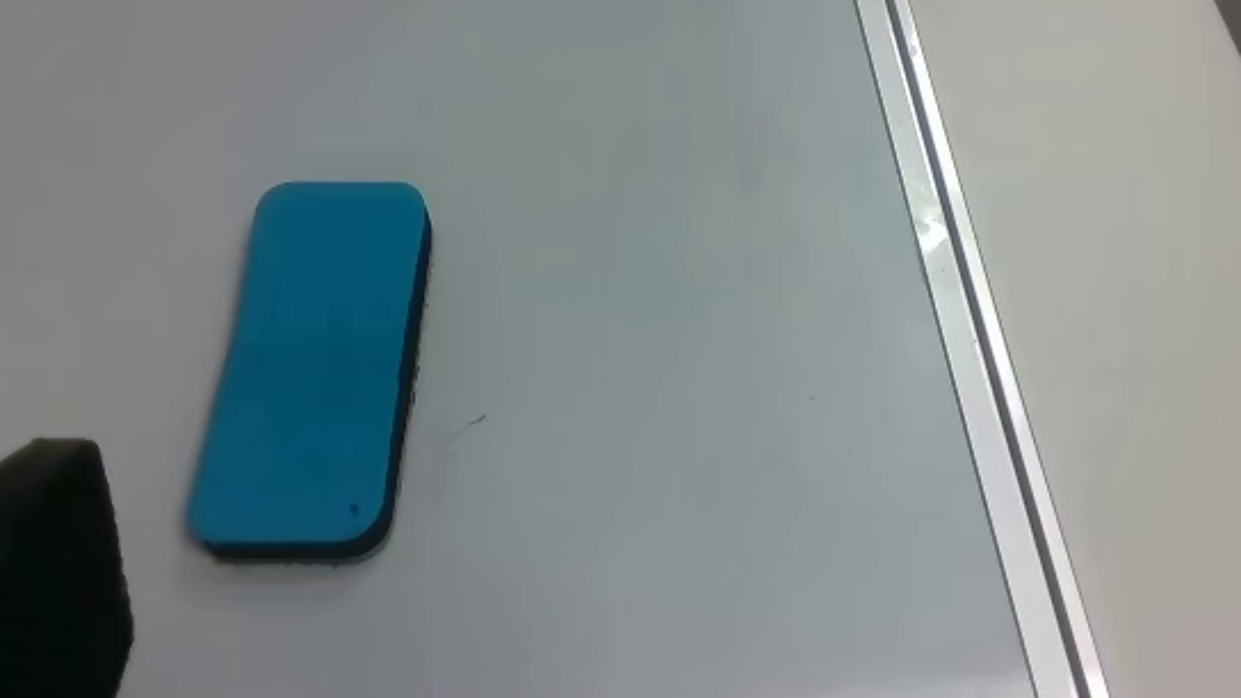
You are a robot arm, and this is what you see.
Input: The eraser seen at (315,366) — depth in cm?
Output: The eraser seen at (315,366) sits about 40.7 centimetres away.
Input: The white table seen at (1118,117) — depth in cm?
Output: The white table seen at (1118,117) sits about 47.8 centimetres away.
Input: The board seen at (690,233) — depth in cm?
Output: The board seen at (690,233) sits about 45.3 centimetres away.
